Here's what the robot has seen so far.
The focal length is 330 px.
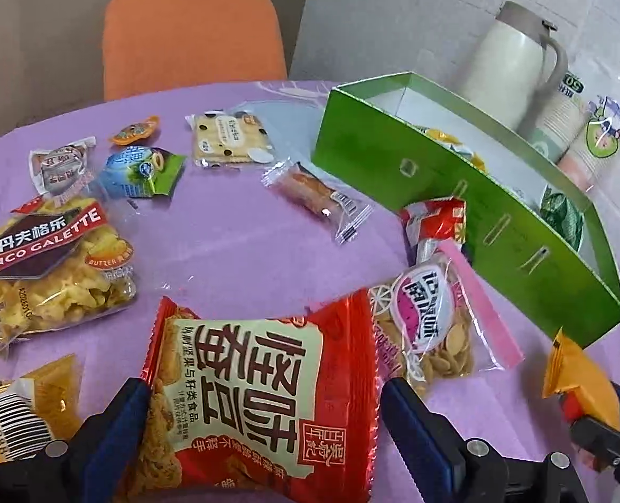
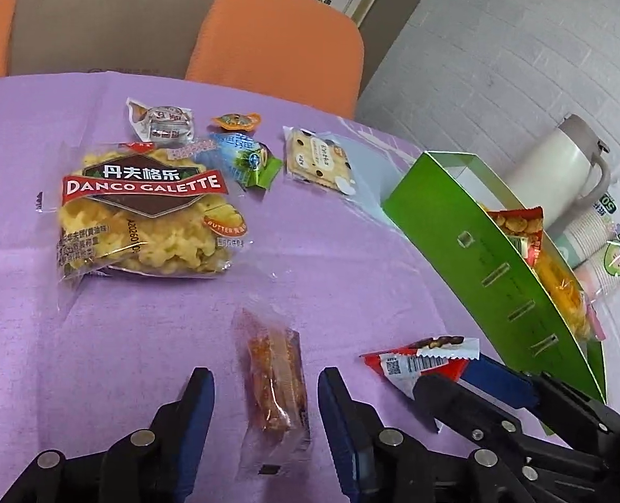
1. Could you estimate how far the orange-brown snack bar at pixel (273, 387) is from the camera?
Looking through the camera, the orange-brown snack bar at pixel (273, 387) is about 0.119 meters away.
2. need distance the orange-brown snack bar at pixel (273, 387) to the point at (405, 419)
The actual distance between the orange-brown snack bar at pixel (273, 387) and the point at (405, 419) is close to 0.086 meters.
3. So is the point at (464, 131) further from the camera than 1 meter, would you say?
no
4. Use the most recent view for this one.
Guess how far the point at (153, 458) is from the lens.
Along the camera's viewing axis, the point at (153, 458) is 0.061 meters out.
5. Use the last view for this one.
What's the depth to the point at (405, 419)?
The point at (405, 419) sits 0.156 meters from the camera.
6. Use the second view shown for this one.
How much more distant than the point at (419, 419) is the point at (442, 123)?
The distance from the camera to the point at (442, 123) exceeds that to the point at (419, 419) by 0.617 meters.
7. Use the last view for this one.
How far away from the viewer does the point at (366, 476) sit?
The depth at the point at (366, 476) is 0.063 meters.
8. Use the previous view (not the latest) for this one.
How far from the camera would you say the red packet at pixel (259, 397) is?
By my estimate, the red packet at pixel (259, 397) is 0.093 meters from the camera.
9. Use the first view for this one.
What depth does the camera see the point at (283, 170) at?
Seen from the camera, the point at (283, 170) lies at a depth of 0.243 meters.
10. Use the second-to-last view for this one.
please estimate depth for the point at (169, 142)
The distance between the lens and the point at (169, 142) is 0.242 meters.
